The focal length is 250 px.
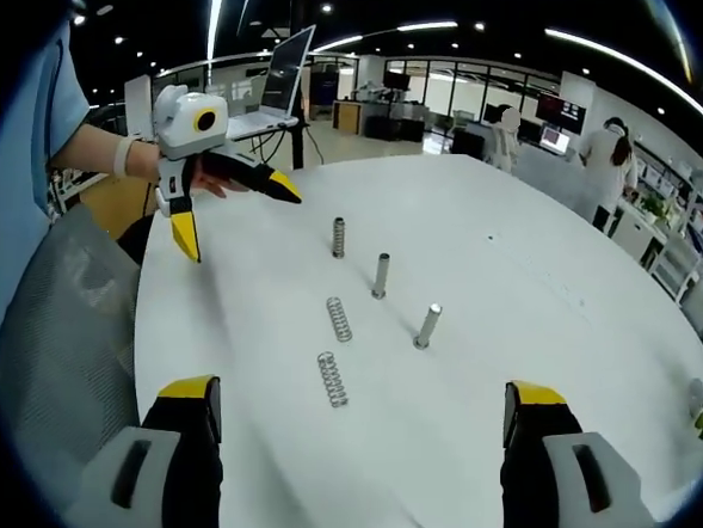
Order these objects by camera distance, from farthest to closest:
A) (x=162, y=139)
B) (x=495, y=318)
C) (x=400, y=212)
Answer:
(x=400, y=212)
(x=495, y=318)
(x=162, y=139)

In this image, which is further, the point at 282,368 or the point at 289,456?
the point at 282,368

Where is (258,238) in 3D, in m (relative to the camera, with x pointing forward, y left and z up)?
(0.385, 0.149, 0.042)

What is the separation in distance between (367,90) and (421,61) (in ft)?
5.847

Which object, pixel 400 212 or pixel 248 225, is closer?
pixel 248 225

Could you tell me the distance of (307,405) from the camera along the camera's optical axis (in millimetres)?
192

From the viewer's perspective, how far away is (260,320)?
26.2cm

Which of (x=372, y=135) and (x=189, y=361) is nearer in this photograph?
(x=189, y=361)

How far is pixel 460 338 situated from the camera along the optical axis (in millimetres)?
252

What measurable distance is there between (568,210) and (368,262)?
0.832 m

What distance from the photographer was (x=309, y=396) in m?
0.199

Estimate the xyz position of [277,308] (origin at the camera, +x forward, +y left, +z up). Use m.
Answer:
(0.276, 0.084, -0.050)

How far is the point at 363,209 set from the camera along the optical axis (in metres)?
0.474

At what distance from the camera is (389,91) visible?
14.323ft

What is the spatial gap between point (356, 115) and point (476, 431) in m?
5.133

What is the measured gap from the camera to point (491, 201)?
57.4cm

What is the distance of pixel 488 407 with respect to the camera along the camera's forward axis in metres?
0.186

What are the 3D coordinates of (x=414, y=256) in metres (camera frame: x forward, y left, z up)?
(0.366, -0.093, 0.012)

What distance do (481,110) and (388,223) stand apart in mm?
5839

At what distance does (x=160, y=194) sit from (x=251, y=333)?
0.563 feet

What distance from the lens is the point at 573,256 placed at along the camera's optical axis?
0.410 metres

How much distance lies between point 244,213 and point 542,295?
0.542 meters

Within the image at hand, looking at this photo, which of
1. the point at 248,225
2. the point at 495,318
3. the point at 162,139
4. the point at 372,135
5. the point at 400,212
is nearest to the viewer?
the point at 162,139
